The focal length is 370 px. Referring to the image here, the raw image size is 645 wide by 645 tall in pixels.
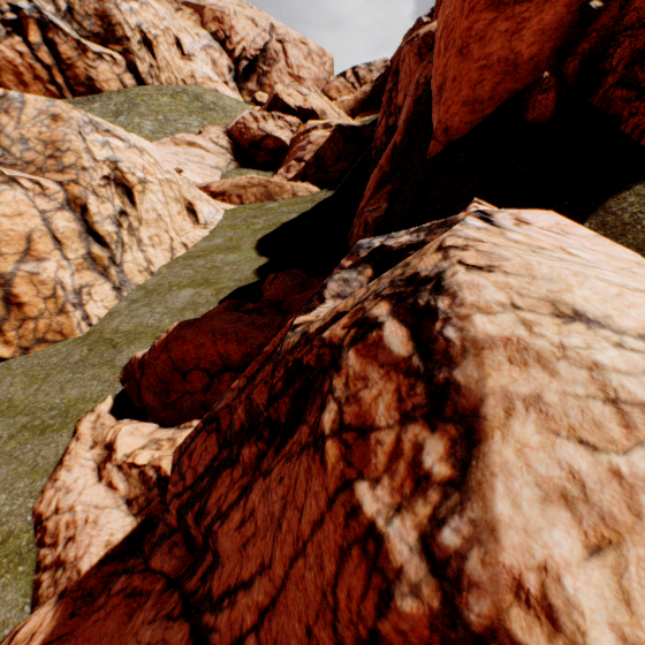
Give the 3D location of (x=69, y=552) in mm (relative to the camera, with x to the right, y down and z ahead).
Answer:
(-3956, 3581, 5819)

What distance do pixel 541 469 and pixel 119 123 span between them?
43266mm

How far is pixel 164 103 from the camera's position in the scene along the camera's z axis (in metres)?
41.3

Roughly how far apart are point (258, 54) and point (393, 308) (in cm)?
8281

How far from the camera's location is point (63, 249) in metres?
11.9

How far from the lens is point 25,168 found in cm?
1223

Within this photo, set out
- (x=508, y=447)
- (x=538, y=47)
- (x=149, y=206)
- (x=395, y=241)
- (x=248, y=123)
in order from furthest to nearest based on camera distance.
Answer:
(x=248, y=123)
(x=149, y=206)
(x=538, y=47)
(x=395, y=241)
(x=508, y=447)

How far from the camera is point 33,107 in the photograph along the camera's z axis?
12879 millimetres

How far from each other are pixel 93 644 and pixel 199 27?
79788 millimetres

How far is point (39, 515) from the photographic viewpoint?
6.63m

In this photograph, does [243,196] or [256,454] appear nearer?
[256,454]

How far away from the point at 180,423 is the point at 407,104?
1234 centimetres

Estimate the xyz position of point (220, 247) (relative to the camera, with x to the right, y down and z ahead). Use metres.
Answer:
(-4.61, -3.43, 16.46)

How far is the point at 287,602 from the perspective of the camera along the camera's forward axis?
6.85ft

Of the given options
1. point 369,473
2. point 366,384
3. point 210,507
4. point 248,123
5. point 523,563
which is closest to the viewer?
point 523,563

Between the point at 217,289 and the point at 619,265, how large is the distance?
12148 millimetres

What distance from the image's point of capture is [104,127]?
1441 centimetres

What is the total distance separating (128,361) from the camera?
33.2ft

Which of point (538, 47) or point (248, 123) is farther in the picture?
point (248, 123)

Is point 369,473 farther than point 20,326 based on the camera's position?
No

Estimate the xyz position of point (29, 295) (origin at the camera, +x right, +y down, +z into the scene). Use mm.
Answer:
(-8971, -844, 11079)

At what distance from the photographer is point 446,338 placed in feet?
6.42

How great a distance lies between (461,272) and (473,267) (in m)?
0.10
